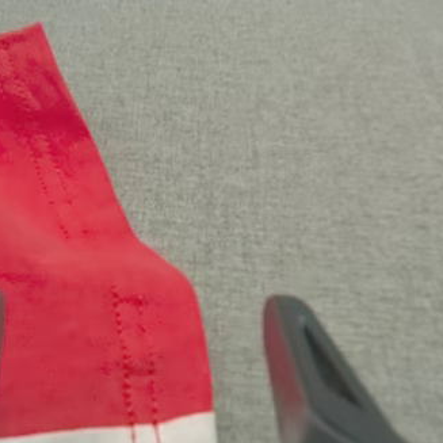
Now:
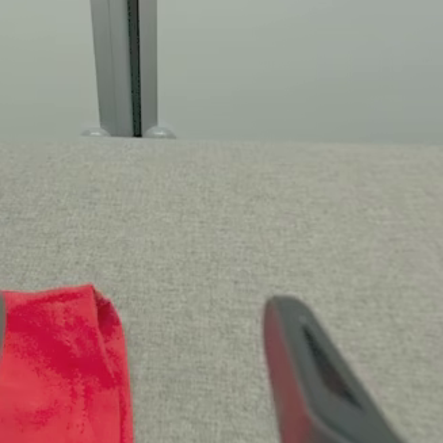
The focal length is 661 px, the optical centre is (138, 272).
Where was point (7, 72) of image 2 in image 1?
out of view
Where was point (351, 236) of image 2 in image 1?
[316, 26]
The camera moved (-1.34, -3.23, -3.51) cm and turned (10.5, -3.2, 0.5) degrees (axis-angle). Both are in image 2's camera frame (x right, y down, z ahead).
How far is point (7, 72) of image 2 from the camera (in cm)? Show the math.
Same point in image 1: out of view, so can't triangulate
Depth ≈ 69.6 cm
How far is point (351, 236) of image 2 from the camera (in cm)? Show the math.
Same point in image 1: (316, 26)
Lens distortion: small
Corrected for the turn = (316, 26) rotated by (-10.5, 3.2, -0.5) degrees = (345, 152)
Shift in y = 152 − 236 = -84 px
Pixels from centre = 152 − 272 = -120 px
Depth = (focal length × move down − pixels from centre × move ahead) ÷ shift = (661 × (-3.23) − (-120) × (-3.51)) ÷ (-84) = (-2135.03 − 421.2) ÷ (-84) = -2556.23 ÷ (-84) = 30.4 cm
